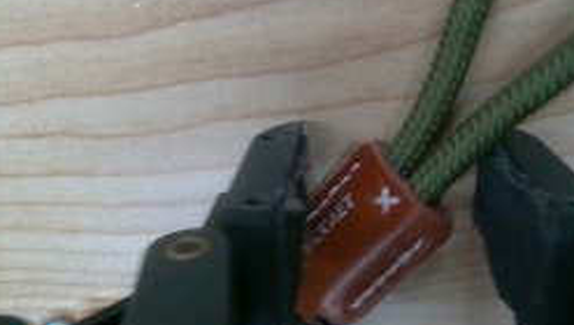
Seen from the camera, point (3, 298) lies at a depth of 14 centimeters.
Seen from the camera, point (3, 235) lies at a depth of 13 centimeters.
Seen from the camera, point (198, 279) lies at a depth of 7 centimeters.
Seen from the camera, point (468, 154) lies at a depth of 8 centimeters.
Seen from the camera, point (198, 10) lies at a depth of 10 centimeters.
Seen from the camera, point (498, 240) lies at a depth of 8 centimeters.
